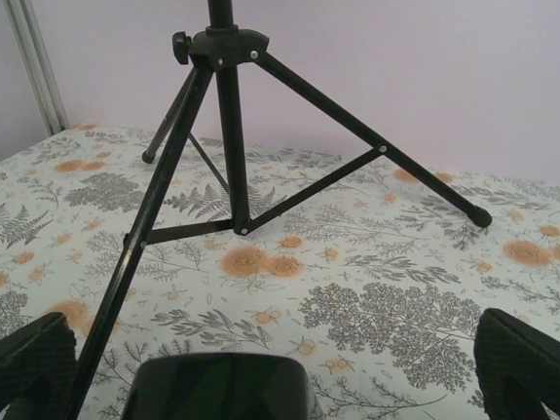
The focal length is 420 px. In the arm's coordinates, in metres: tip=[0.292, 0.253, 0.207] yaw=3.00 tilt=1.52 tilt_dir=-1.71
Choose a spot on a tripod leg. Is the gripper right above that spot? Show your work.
Tripod leg: pixel (269, 63)
Going straight down, the gripper lands at: (278, 343)
Error right in the picture ~ -0.008 m
Error up in the picture ~ 0.285 m
Picture right, in the arm's axes = (cos(yaw), sin(yaw)) = (cos(3.00), sin(3.00)) = (-0.990, 0.141)
Picture up, in the arm's axes = (-sin(yaw), cos(yaw)) = (-0.141, -0.990)
Move = error right * picture right + error up * picture up = -0.008 * (-0.990, 0.141) + 0.285 * (-0.141, -0.990) = (-0.032, -0.283) m
Goal = tip + move = (0.292, 0.253) + (-0.032, -0.283) = (0.260, -0.030) m
Distance to move = sqrt((-0.032)**2 + (-0.283)**2) = 0.285 m
Lined up (within 0.02 m)? 0.285 >= 0.02, so no
